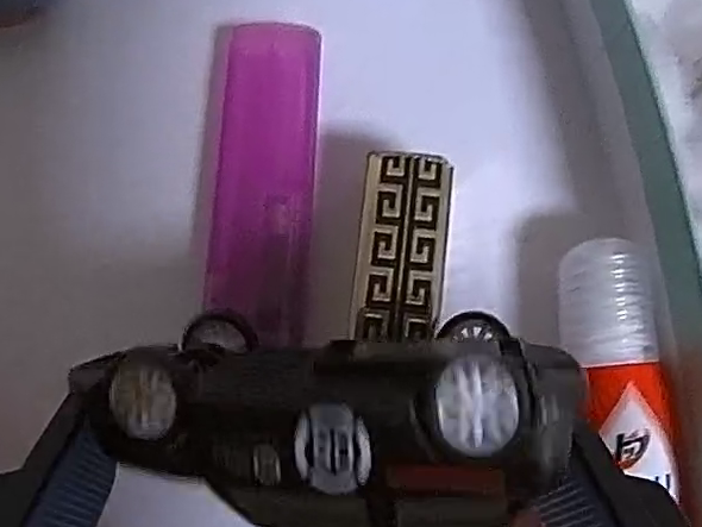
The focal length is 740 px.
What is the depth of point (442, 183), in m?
0.13
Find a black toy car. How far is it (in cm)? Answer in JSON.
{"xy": [324, 419], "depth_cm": 8.8}
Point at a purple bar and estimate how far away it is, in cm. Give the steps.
Position in the image: (261, 168)
Edge pixels: (206, 179), (316, 186)
Apparent size = sqrt((316 - 206)^2 + (186 - 179)^2) = 110 px
Real size: about 2.2 cm
Distance = focal length * real size / apparent size = 740 * 2.2 / 110 = 14.8 cm
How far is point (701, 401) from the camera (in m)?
0.11
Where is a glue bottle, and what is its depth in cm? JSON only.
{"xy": [621, 370], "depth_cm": 12.1}
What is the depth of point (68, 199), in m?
0.15
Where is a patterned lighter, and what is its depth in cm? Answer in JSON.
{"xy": [396, 253], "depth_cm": 12.5}
